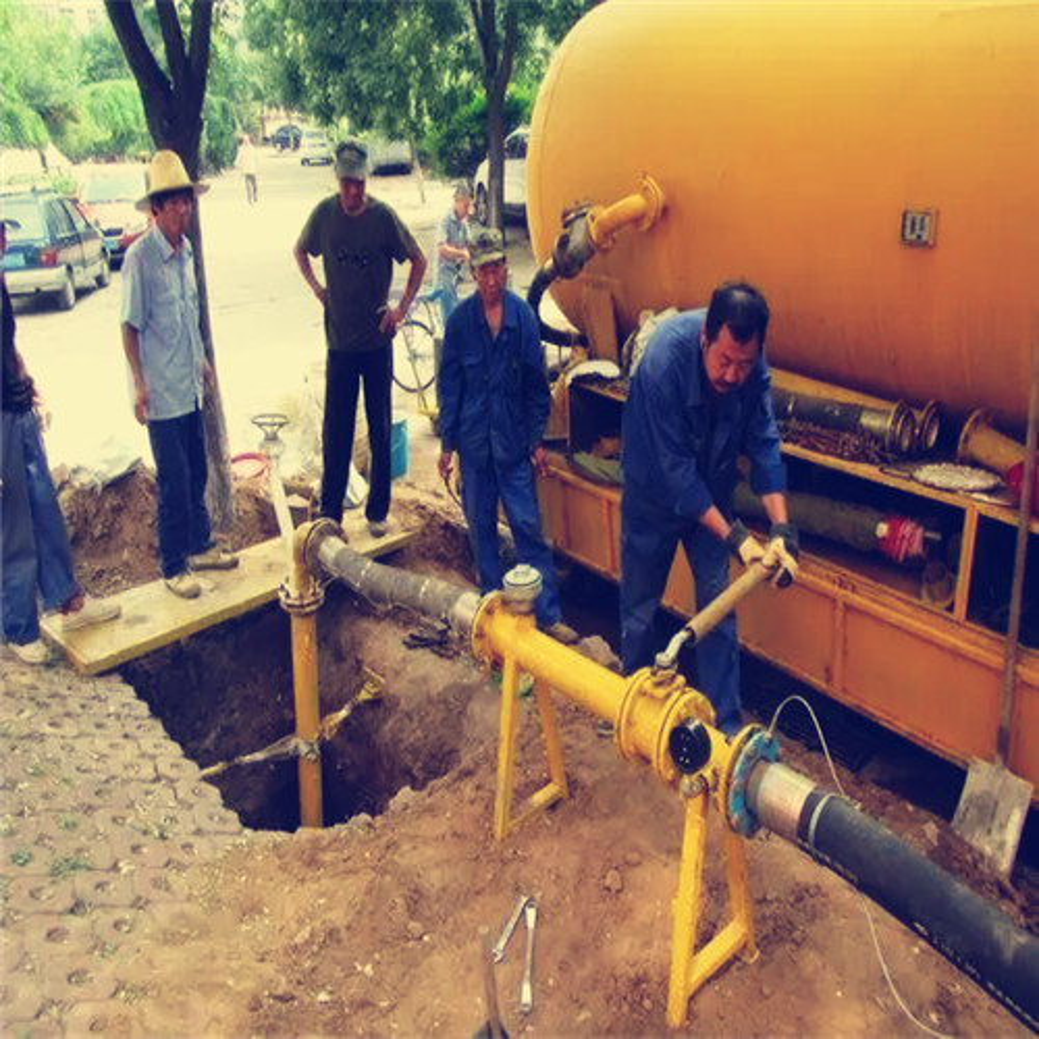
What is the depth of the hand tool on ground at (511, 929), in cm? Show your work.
Endpoints: (525, 895), (493, 961)
Physical span ≈ 18.7 cm
Span in pixels = √((525 − 493)² + (961 − 895)²) = 73 px
Focal length ≈ 1080 px
Depth = focal length × physical span ÷ span in pixels = 1080 × 18.7 ÷ 73 = 276.7 cm
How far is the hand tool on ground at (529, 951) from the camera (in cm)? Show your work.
Endpoints: (531, 901), (526, 1014)
Physical span ≈ 30.4 cm
Span in pixels = √((531 − 526)² + (1014 − 901)²) = 113 px
Depth = focal length × physical span ÷ span in pixels = 1080 × 30.4 ÷ 113 = 290.5 cm
